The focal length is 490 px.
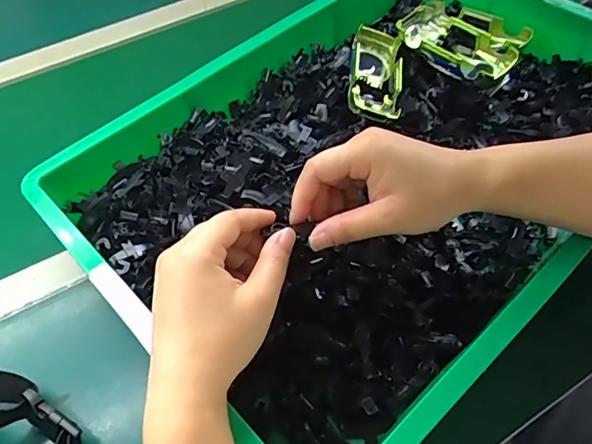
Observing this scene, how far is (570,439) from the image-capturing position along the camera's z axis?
1.691 feet

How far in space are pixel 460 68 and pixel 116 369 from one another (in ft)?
1.435

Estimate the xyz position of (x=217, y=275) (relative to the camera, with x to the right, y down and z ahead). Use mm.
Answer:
(-44, 30, 277)

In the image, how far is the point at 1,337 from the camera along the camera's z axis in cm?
41.8

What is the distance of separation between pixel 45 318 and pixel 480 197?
0.363 metres

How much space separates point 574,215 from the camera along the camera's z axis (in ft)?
1.085

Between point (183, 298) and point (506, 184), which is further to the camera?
point (506, 184)

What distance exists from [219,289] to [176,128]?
0.250m

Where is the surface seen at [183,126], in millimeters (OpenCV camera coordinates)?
(-109, -94, 479)

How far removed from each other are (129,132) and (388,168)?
27.6 cm

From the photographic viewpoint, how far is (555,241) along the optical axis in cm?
42.8

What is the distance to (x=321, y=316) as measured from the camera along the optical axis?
0.370 metres

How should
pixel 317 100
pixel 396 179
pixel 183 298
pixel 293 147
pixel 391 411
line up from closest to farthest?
pixel 183 298, pixel 396 179, pixel 391 411, pixel 293 147, pixel 317 100

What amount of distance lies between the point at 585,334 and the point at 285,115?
35.9cm

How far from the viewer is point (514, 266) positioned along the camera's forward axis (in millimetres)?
416

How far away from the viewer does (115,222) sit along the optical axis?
416 millimetres

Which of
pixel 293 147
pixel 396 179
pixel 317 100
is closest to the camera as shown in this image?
pixel 396 179

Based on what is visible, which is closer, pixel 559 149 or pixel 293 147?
pixel 559 149

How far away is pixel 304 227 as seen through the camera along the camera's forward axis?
0.351 metres

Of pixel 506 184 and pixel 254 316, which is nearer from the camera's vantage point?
pixel 254 316

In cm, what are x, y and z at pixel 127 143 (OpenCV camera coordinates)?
(-16.3, -7.6, 47.7)

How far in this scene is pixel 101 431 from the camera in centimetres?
37.7

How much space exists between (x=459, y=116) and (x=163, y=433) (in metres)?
0.421
